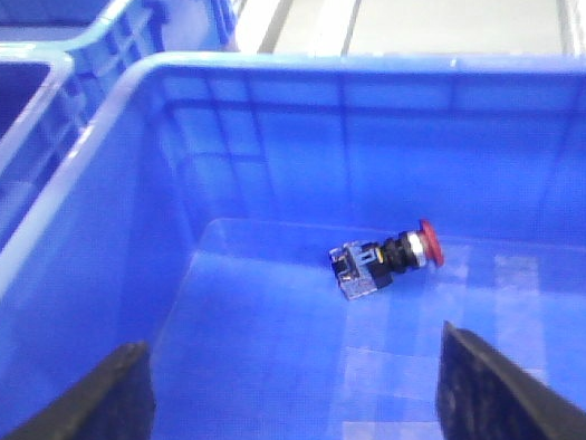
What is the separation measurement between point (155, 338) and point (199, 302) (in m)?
0.045

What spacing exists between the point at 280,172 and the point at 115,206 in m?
0.135

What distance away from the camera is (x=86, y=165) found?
1.048 ft

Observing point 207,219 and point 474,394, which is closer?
point 474,394

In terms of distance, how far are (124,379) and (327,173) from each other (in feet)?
1.095

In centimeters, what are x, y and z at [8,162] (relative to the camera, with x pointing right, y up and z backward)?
(-17.0, 3.4, -32.9)

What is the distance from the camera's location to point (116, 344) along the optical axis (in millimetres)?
364

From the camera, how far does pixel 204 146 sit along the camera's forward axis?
426 mm

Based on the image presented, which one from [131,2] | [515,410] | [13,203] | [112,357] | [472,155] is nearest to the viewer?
[515,410]

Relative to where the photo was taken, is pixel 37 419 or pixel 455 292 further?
pixel 455 292

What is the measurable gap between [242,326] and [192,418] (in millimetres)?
76

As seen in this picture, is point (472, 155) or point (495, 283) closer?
point (472, 155)

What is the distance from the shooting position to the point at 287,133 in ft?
1.307

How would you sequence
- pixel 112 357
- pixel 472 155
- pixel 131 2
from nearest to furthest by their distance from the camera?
pixel 112 357 < pixel 472 155 < pixel 131 2

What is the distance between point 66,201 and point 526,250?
0.331 metres

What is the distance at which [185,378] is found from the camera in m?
0.397

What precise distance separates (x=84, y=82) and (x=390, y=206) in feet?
0.816

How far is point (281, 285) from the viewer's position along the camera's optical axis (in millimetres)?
440

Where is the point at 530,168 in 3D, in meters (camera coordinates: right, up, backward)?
(0.160, 0.035, -0.375)

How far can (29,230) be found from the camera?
0.288m

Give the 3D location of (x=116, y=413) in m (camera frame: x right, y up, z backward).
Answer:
(-0.030, -0.033, -0.094)

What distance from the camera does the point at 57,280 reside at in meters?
0.299

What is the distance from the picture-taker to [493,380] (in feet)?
0.298
